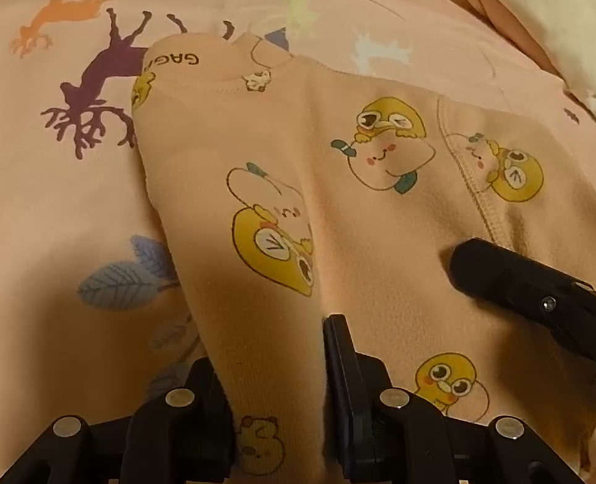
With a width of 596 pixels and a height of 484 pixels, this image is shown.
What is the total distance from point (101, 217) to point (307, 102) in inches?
3.71

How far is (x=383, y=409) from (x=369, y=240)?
68 millimetres

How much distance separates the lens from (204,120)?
12.0 cm

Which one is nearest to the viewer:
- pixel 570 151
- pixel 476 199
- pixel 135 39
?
pixel 476 199

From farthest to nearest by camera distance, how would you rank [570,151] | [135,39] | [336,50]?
[570,151] → [336,50] → [135,39]

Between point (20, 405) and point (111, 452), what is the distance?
0.06m

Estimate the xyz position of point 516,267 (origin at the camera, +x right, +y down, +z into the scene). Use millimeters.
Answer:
(70, 9, 109)

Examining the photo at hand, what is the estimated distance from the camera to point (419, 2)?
12.39 inches

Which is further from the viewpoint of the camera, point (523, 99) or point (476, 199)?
point (523, 99)

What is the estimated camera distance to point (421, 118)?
154mm

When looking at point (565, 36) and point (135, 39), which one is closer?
point (135, 39)

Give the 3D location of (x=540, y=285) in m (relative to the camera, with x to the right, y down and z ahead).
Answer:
(0.076, 0.014, 0.102)

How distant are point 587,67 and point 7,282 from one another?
542mm

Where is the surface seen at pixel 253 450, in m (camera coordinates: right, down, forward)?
(-0.009, 0.045, 0.074)

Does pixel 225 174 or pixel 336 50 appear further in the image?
pixel 336 50

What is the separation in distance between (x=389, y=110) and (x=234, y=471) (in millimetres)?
145

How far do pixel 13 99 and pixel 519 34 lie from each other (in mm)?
482

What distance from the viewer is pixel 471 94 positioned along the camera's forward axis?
266mm

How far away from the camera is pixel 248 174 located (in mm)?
111

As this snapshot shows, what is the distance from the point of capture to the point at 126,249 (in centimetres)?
13.2

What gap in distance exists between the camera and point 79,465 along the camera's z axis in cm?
5.5

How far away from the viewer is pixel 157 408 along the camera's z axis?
7.2 centimetres

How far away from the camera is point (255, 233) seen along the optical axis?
9.7cm
